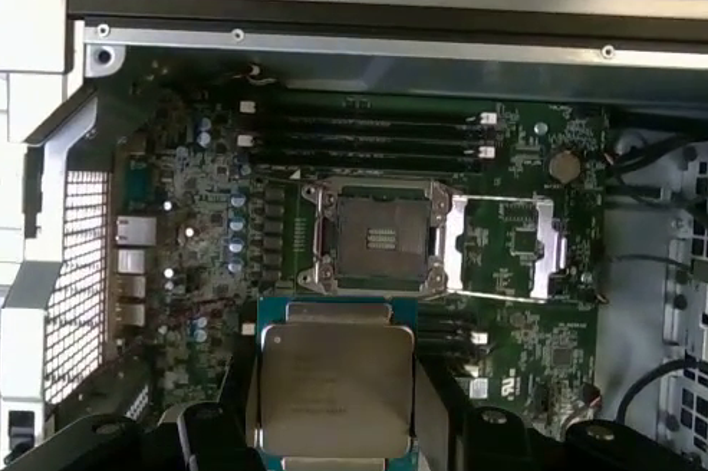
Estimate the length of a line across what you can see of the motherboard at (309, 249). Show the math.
Physical size ≈ 30.2 cm
Edges: (116, 237), (596, 267)
Size in pixels = √((596 - 116)² + (267 - 237)²) = 481 px
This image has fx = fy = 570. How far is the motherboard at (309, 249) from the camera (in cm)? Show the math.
Depth = focal length × physical size / size in pixels = 570 × 30.2 / 481 = 35.8 cm
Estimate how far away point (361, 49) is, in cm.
21.2
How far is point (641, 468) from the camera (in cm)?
9.5
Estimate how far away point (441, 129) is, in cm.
35.8
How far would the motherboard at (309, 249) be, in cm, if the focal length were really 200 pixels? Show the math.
Depth = focal length × physical size / size in pixels = 200 × 30.2 / 481 = 12.6 cm
